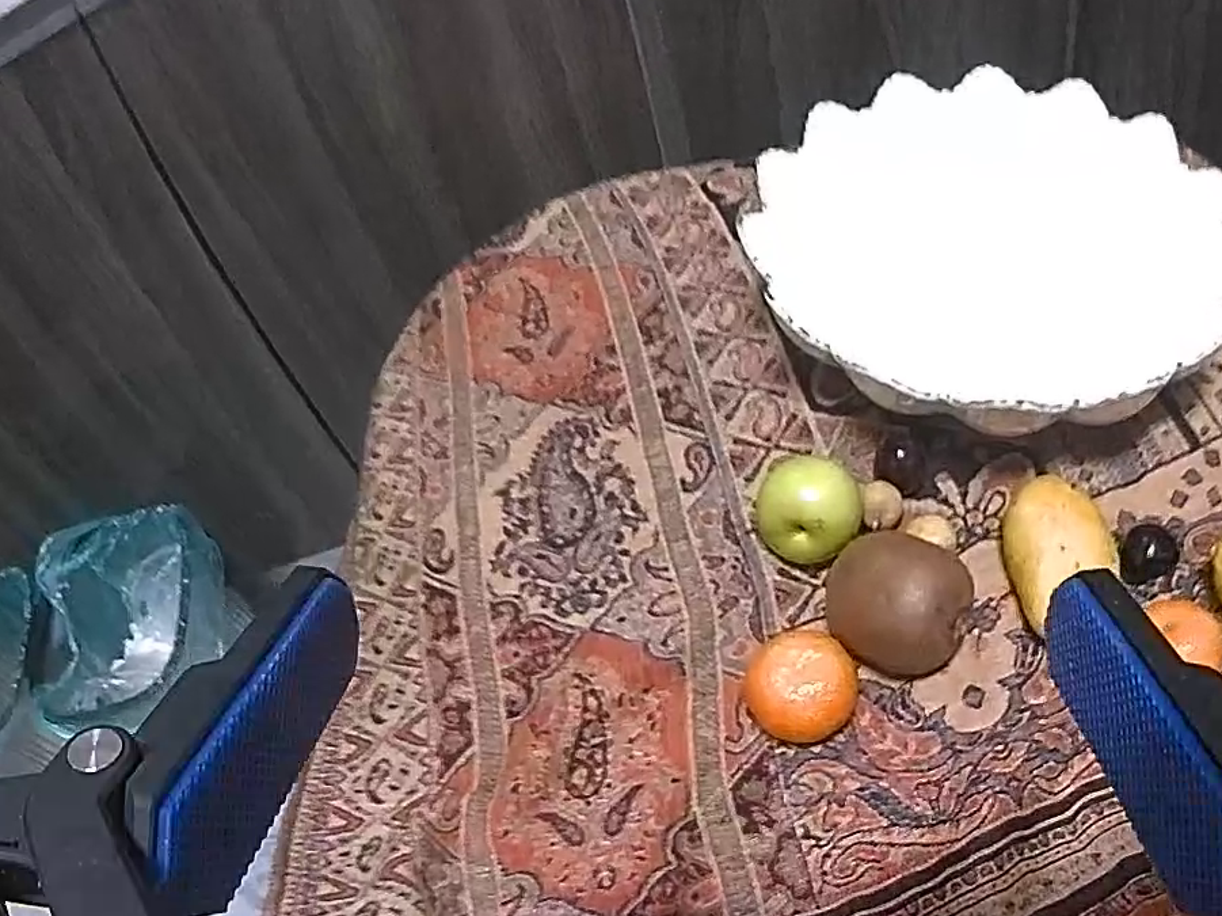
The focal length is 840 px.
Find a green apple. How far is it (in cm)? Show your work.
Position in the image: (804, 502)
Edge pixels: (769, 546), (845, 470)
Span in the image = √((845 - 769)² + (546 - 470)²) = 107 px
Physical span ≈ 4.8 cm
Distance = focal length × physical span / span in the image = 840 × 4.8 / 107 = 37.7 cm
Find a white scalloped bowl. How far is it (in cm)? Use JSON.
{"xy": [1000, 257], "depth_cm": 48.8}
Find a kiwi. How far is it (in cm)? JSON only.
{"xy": [895, 593], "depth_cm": 31.1}
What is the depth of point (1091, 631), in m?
0.10
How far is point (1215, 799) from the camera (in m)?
0.06
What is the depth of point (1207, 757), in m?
0.07
